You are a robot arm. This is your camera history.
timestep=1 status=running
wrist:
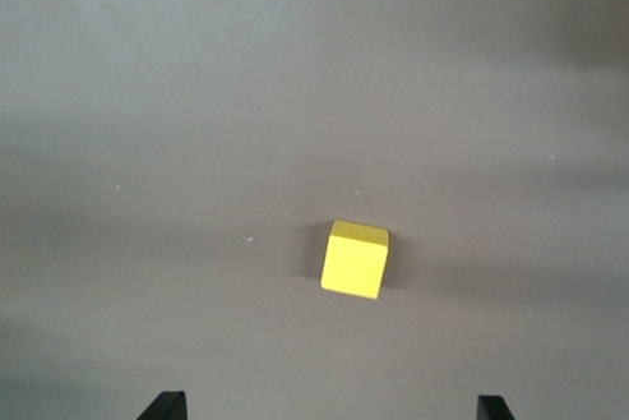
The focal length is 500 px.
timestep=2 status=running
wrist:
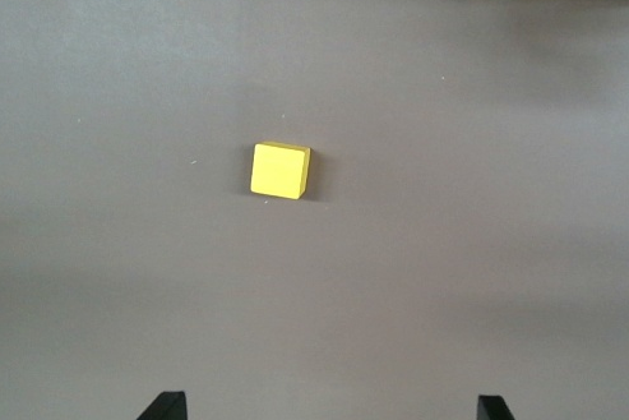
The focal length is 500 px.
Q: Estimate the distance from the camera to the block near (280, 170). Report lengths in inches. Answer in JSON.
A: {"answer_in": 19.5}
